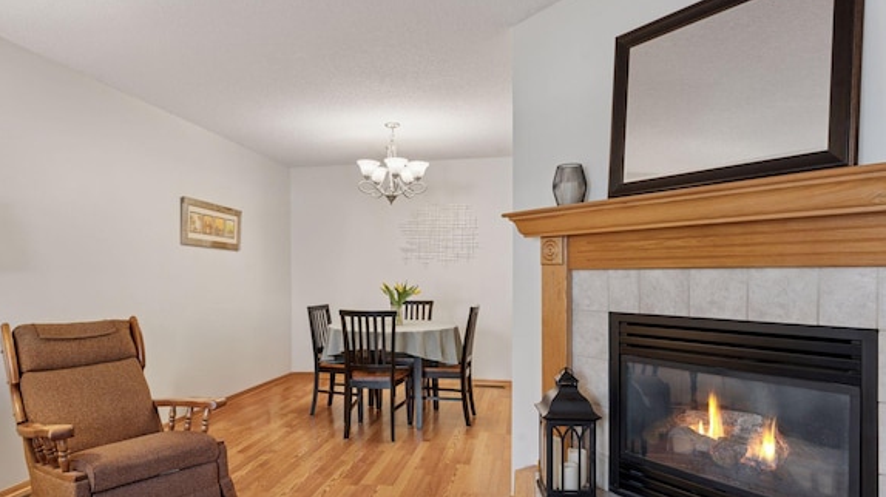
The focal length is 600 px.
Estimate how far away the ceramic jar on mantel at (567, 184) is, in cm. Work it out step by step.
Endpoints: (570, 162), (570, 205)
Actual size ≈ 17.8 cm
Size in pixels = 205 - 162 = 43 px
Distance from the camera = focal length * actual size / size in pixels = 600 * 17.8 / 43 = 248.4 cm
